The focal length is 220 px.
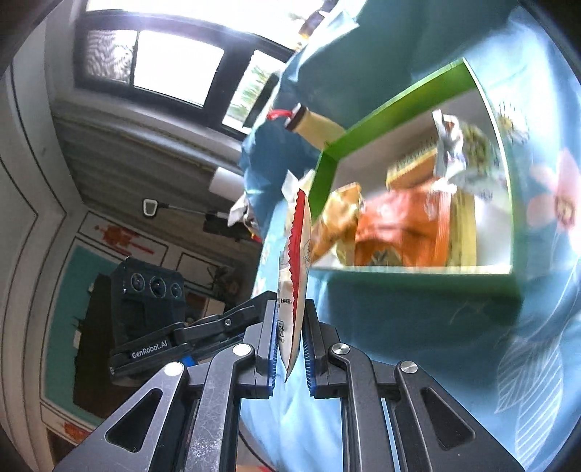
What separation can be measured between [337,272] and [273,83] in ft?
4.091

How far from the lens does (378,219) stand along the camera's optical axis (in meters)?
0.162

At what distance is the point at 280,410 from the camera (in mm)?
267

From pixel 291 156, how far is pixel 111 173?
1.743m

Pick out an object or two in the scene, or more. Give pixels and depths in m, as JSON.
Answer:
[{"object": "green box", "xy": [385, 105], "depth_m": 0.205}, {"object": "bottle", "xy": [312, 121], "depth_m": 0.368}]

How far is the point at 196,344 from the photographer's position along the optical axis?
0.123 meters

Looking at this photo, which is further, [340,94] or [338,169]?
[340,94]

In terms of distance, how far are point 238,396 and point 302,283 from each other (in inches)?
1.87

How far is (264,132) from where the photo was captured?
59.0 cm

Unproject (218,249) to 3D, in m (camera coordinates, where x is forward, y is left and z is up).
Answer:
(2.319, 0.756, -0.007)

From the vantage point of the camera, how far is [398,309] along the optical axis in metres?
0.189

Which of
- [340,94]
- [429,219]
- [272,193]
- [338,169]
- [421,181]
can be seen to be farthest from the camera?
[272,193]

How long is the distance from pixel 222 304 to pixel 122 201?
1.483m

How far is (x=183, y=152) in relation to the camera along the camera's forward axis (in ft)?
3.923

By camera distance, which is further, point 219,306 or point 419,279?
point 219,306

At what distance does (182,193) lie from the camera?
1.552 meters

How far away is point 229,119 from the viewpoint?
126.0cm

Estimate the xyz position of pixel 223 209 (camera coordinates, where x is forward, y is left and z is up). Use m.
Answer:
(1.642, 0.497, 0.296)
